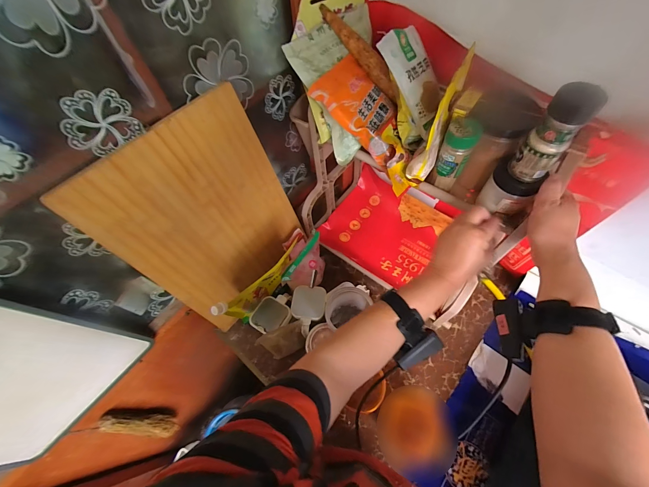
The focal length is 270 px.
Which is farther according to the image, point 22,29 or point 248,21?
point 248,21

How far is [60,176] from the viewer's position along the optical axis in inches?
15.20

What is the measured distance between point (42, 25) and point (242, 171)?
0.292m

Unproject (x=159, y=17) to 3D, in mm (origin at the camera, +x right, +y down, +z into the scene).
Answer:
(-212, -289, 349)

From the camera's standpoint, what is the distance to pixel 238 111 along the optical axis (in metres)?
0.484

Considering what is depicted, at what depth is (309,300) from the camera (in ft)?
2.010

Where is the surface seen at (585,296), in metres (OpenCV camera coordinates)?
(0.268, 0.054, 0.280)

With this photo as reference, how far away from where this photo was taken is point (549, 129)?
30.6 centimetres

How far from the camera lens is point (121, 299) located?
544 mm

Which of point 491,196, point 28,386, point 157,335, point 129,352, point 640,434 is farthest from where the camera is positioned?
point 157,335

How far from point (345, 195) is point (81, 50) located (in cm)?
61.4

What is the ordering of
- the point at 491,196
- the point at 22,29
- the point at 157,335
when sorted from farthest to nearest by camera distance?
the point at 157,335, the point at 491,196, the point at 22,29

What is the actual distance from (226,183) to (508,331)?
498 millimetres

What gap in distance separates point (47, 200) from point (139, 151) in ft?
0.415

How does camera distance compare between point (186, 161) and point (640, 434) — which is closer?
point (640, 434)

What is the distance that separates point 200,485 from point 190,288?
431 mm

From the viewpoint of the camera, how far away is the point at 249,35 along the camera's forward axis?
0.454 metres

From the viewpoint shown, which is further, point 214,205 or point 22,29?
point 214,205

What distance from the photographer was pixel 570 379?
24.8 cm

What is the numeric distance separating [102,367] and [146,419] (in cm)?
33.2

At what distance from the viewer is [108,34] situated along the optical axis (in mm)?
322

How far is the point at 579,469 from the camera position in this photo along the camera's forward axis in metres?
0.210

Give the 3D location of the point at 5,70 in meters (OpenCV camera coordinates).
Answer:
(-0.304, -0.165, 0.260)
